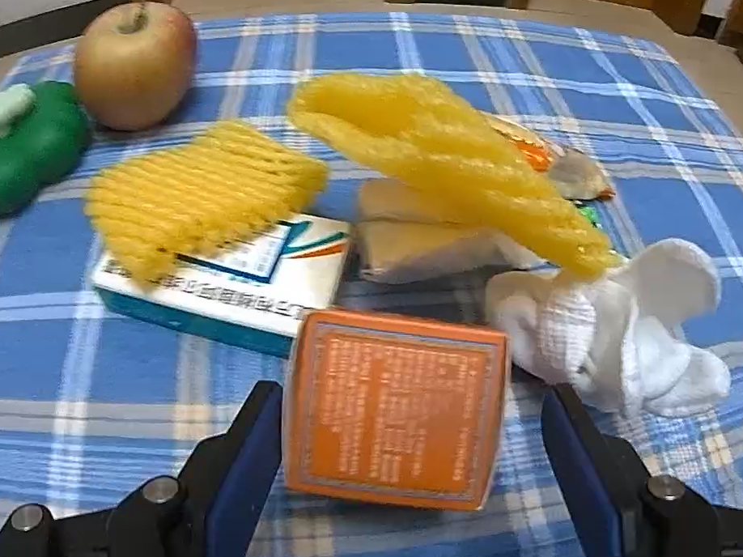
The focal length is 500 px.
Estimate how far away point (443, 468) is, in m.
0.107
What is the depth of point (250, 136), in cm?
18.7
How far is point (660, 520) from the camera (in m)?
0.067
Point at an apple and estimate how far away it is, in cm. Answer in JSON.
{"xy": [136, 64], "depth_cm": 19.2}
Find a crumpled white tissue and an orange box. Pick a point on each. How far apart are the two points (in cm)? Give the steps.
Crumpled white tissue: at (613, 335), depth ≈ 12.4 cm
Orange box: at (395, 416), depth ≈ 10.7 cm
Offset across the image ≈ 5.9 cm
Depth offset = 12.4 − 10.7 = 1.7 cm
Distance = √(offset across the image² + depth offset²) = √(5.9² + 1.7²) = 6.1 cm
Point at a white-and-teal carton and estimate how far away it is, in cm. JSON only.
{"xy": [233, 287], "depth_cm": 15.6}
